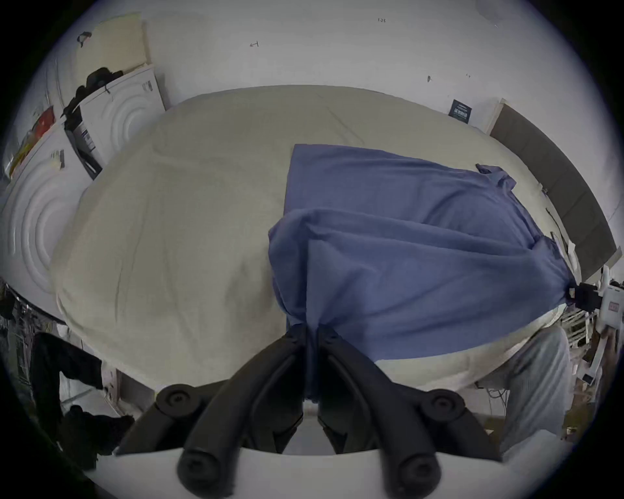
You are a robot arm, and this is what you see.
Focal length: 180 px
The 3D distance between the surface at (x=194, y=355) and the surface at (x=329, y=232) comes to one hundred seventy-three millimetres.
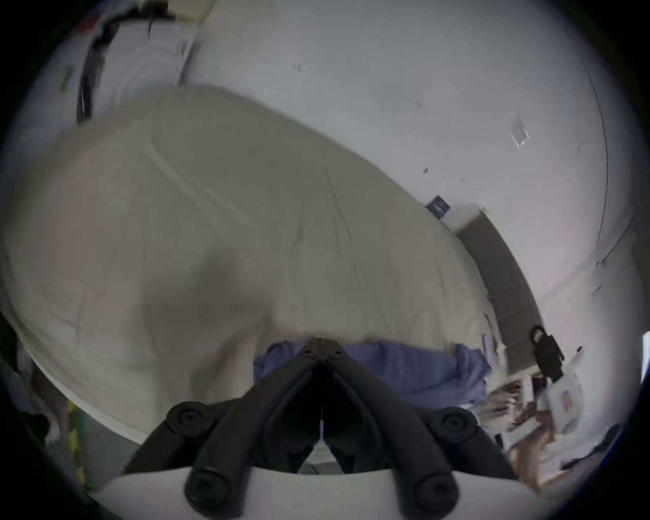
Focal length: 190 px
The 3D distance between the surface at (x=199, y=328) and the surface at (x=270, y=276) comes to one hundred nine millimetres.
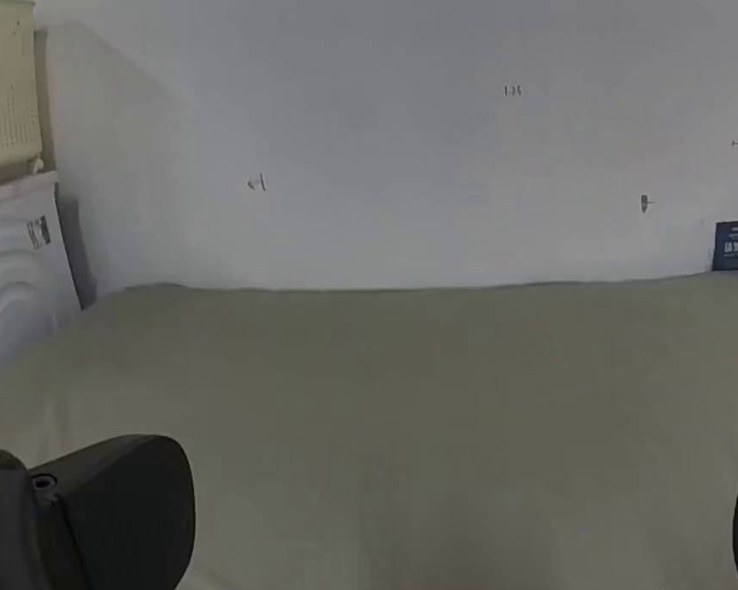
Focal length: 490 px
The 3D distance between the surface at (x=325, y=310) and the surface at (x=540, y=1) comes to eight hundred sixty-eight millimetres.
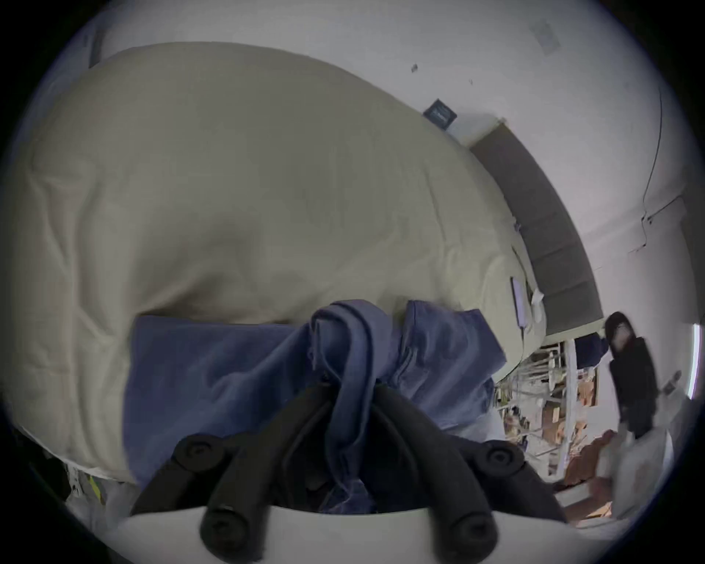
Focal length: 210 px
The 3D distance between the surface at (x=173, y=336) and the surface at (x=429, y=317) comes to two hundred forty-seven millimetres.
